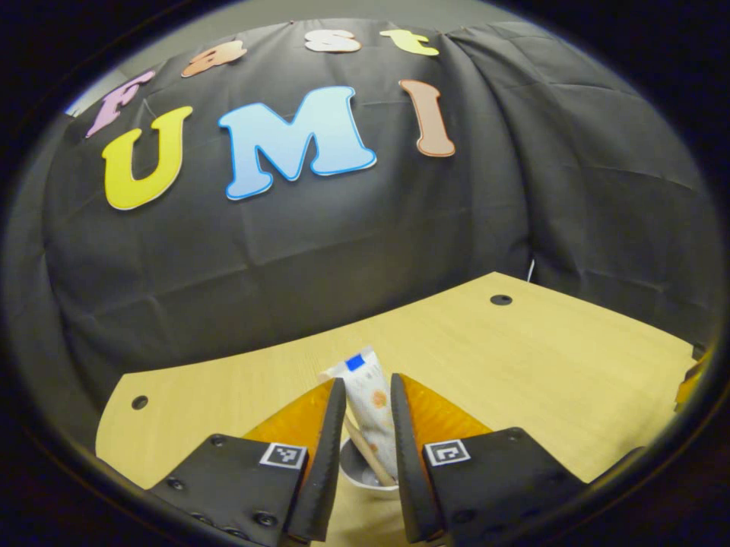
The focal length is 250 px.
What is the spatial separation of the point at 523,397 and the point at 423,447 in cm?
33.5

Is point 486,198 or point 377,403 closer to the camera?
point 377,403

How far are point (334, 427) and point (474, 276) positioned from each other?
786 mm

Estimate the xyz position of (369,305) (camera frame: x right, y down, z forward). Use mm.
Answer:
(14, 100, 656)

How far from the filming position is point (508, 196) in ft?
2.590

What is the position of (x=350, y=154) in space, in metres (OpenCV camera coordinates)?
(-0.039, -0.366, 0.586)

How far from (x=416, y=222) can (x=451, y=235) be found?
13.2cm

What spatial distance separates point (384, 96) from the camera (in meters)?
0.607

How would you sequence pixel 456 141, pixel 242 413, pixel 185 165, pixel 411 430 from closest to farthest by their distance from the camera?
pixel 411 430, pixel 242 413, pixel 185 165, pixel 456 141

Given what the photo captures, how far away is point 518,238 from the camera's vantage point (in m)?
0.821

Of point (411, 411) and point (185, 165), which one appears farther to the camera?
point (185, 165)

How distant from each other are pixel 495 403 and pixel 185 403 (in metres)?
0.581

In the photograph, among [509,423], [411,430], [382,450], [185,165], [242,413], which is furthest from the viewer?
[185,165]

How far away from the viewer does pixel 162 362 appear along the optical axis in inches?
18.85

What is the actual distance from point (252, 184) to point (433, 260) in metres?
0.561

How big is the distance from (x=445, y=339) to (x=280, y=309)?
406 mm

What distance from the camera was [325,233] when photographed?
604mm

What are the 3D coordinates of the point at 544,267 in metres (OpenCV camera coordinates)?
(0.744, -0.031, 0.813)

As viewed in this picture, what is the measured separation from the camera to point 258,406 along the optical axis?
340 mm

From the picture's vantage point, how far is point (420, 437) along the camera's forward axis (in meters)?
0.068

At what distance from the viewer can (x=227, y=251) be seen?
1.758 ft

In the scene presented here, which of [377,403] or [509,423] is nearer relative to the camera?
[377,403]

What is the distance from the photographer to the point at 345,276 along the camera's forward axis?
628 millimetres
